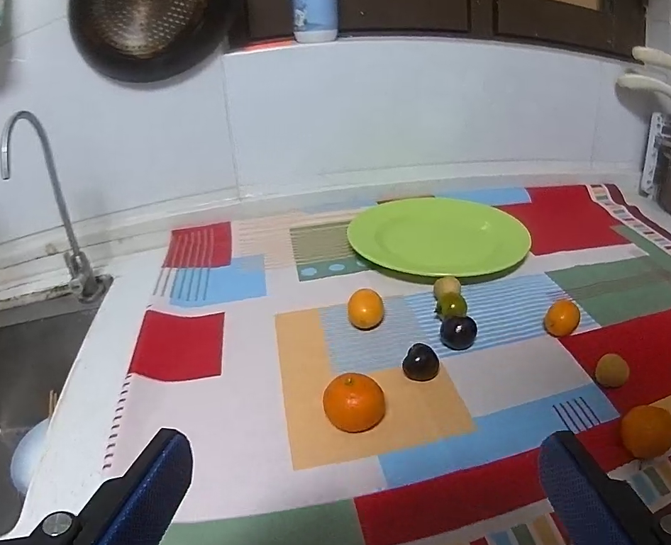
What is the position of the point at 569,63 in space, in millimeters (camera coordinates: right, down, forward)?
(363, -343, 563)

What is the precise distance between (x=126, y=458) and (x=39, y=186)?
47.4cm

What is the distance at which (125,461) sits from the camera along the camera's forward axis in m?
0.256

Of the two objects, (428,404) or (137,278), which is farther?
(137,278)

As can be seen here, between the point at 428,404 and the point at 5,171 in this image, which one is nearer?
the point at 428,404

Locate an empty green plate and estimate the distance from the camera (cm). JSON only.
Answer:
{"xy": [440, 238], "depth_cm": 52.4}

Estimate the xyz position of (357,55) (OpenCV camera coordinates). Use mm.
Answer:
(25, -290, 530)

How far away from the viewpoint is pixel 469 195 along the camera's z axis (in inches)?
24.62

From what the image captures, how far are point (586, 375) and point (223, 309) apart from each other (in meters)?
0.345

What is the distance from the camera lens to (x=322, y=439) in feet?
0.913

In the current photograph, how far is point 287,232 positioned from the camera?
573 mm

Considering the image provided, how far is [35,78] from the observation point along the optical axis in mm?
453

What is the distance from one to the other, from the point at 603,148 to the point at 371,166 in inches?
16.91

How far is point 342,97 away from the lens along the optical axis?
556 millimetres

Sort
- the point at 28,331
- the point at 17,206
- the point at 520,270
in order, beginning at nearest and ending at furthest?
the point at 520,270 < the point at 28,331 < the point at 17,206

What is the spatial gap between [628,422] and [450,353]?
0.515 ft

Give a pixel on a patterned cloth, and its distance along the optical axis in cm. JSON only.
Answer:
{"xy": [201, 341], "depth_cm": 38.7}

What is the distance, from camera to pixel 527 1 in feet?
1.862

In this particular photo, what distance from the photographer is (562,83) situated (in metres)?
0.579
